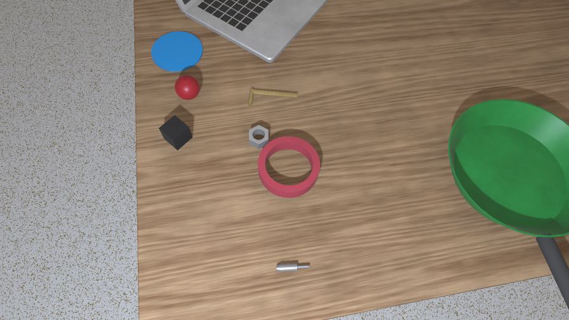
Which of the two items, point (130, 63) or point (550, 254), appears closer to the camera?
point (550, 254)

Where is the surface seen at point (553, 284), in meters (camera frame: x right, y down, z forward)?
(0.874, 0.403, 1.240)

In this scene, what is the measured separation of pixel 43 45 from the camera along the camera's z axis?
5.216ft

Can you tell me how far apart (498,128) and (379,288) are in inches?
14.32

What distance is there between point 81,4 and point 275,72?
4.696 ft

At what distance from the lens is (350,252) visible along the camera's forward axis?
22.44 inches

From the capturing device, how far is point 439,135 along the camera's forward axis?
66.7 centimetres

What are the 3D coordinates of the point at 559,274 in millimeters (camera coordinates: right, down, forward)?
(373, 155, 518)

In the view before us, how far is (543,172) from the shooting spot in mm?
639

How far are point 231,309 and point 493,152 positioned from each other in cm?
49.9

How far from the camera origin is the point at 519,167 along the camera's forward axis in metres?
0.641

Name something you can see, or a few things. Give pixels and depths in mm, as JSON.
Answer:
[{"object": "pan", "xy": [516, 172], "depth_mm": 637}, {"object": "block", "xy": [176, 132], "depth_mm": 610}, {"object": "nut", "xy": [258, 131], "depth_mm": 646}]

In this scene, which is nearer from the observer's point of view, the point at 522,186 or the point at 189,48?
the point at 522,186

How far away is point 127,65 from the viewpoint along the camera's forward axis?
5.126ft

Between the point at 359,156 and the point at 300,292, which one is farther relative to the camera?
the point at 359,156

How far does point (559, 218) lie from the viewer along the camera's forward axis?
0.595 meters

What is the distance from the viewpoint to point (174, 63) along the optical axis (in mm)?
709

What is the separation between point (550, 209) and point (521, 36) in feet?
1.241
